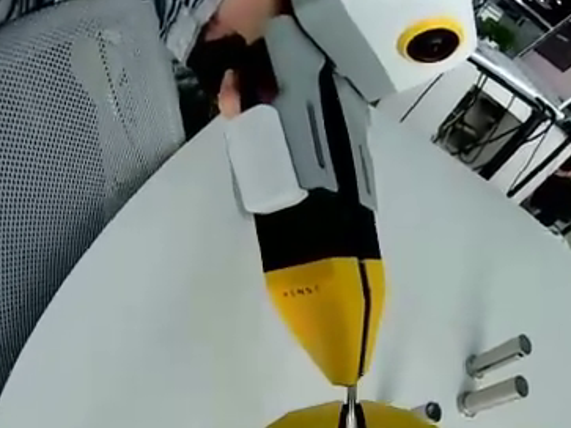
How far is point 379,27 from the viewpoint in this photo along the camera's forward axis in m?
0.106

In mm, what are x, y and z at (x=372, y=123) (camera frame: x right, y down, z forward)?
(126, -139, 481)

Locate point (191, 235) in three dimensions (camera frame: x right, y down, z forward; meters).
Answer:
(-0.076, 0.016, 0.262)

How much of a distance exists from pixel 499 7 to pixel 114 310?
4.952 m

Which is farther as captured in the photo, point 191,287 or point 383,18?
point 191,287

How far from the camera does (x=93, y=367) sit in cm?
17.4

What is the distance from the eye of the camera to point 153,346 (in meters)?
0.197

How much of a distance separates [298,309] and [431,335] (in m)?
0.227

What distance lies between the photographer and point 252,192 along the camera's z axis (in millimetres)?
98

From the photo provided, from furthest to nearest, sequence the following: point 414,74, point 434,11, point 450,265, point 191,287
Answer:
point 450,265
point 191,287
point 414,74
point 434,11

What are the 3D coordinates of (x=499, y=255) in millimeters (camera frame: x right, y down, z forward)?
(290, 50, 386)

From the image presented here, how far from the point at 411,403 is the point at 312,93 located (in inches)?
9.28

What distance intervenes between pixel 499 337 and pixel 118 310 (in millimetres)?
367

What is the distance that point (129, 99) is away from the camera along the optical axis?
0.260 meters

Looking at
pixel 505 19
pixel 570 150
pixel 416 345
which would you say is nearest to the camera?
pixel 416 345

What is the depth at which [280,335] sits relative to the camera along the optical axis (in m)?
0.230

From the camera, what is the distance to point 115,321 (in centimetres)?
19.9

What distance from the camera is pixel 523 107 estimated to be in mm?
1526

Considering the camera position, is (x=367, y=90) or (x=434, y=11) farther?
(x=367, y=90)

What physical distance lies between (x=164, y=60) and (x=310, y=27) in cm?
22.6

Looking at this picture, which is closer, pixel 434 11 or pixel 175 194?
pixel 434 11

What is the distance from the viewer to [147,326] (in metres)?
0.204

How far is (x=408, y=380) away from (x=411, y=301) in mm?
78
